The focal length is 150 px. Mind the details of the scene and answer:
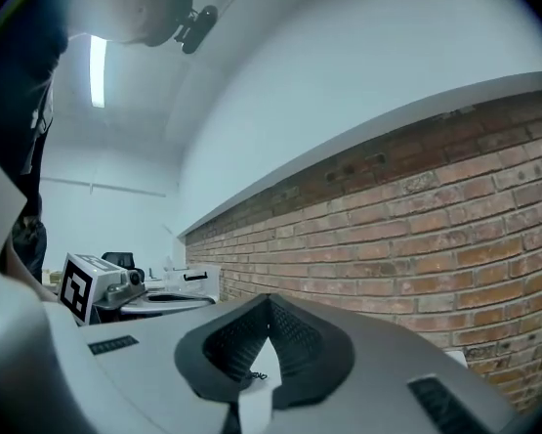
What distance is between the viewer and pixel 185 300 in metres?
0.12

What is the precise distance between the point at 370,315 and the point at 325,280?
19.8cm

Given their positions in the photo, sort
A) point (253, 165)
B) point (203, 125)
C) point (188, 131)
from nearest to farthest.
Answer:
1. point (253, 165)
2. point (203, 125)
3. point (188, 131)

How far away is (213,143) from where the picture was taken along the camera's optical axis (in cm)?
118.2

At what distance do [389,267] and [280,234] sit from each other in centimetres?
46.4

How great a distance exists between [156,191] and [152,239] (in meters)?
0.81

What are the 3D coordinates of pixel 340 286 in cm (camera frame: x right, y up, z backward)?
(24.5, -24.4, -46.1)

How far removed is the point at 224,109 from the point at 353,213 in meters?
1.35

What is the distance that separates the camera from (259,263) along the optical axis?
0.79 meters

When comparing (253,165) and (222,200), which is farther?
(222,200)

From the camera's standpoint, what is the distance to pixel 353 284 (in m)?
0.43

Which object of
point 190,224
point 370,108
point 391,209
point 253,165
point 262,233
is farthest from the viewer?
point 190,224

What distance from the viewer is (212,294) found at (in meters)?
1.02

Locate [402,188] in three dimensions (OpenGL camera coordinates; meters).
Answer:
(0.396, 0.091, -0.358)

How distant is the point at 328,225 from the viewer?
0.53m

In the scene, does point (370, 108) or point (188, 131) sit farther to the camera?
point (188, 131)

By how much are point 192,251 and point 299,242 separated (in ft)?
5.55

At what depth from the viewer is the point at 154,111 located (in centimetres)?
166.2

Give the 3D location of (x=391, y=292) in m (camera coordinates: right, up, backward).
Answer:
(0.362, -0.222, -0.341)

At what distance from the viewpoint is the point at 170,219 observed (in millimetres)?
2150

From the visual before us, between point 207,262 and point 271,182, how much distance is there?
111.4 cm

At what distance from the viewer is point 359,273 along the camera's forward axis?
1.386 feet

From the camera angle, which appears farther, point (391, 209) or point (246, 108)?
point (246, 108)
